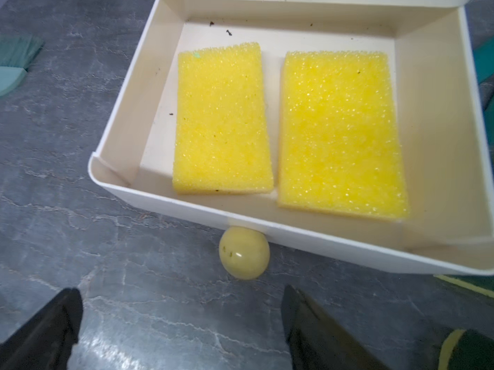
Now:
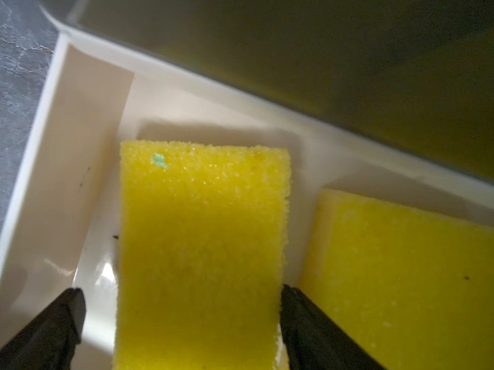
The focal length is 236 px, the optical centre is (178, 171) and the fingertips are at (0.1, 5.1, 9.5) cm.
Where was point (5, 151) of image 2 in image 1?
[93, 132]
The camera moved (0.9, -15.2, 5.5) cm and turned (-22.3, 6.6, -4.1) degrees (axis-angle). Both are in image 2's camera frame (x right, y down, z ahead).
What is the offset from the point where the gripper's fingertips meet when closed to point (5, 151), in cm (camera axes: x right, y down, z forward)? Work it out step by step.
Match in image 1: (93, 132)
Lens distortion: small
With the camera's turn undone = (93, 132) rotated by (22.3, -6.6, 4.1) degrees = (50, 11)
Parallax in y = 11 − 151 = -140 px
Pixels from centre = 11 − 171 = -160 px
Depth = (focal length × move down − pixels from centre × move ahead) / parallax = (236 × (-15.2) − (-160) × 5.5) / (-140) = (-3587.2 − (-880)) / (-140) = -2707.2 / (-140) = 19.3 cm
Right of the camera ≈ -14.2 cm
Down from the camera ≈ -1.5 cm
From the fingertips = (right, down, depth) − fingertips = (-14.2, -1.5, 19.3) − (0.1, 5.1, 9.5) = (-14.3, -6.6, 9.8) cm
If I closed now, would that point be between the fingertips? no
